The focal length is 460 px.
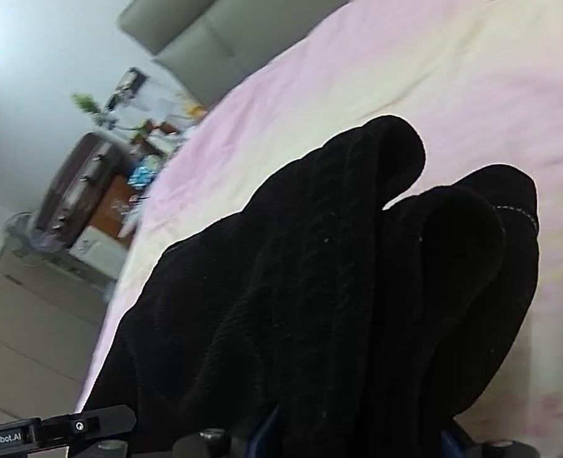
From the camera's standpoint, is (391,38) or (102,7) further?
(102,7)

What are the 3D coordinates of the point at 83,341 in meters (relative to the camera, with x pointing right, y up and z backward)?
(-1.493, -0.767, -3.147)

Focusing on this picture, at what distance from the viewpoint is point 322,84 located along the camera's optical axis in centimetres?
78.0

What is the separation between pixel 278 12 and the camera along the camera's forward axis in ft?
3.880

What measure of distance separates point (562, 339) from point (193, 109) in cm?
176.2

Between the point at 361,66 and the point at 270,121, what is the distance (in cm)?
24.2

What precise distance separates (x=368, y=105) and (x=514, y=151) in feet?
0.917

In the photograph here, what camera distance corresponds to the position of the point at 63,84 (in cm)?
196.5

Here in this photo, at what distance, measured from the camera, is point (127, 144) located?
2.194 meters

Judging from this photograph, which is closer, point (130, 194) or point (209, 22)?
point (209, 22)

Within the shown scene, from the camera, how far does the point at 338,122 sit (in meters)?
0.649

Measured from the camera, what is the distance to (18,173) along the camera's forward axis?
8.739 ft

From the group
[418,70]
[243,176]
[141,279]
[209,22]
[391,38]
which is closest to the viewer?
[418,70]

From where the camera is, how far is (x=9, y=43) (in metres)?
1.791

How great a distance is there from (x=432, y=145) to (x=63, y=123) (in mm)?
2223

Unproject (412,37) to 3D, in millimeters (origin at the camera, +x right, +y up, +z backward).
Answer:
(179, 286, -620)

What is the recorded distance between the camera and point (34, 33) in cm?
172.9

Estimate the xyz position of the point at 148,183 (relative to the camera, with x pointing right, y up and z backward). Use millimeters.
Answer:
(-609, 220, -2052)

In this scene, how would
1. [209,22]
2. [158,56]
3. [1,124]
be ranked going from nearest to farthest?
[209,22] → [158,56] → [1,124]

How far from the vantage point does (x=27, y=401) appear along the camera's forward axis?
2.722m

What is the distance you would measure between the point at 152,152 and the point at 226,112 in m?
1.143

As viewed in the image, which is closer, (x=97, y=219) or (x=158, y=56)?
(x=158, y=56)

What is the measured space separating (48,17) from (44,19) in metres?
0.032
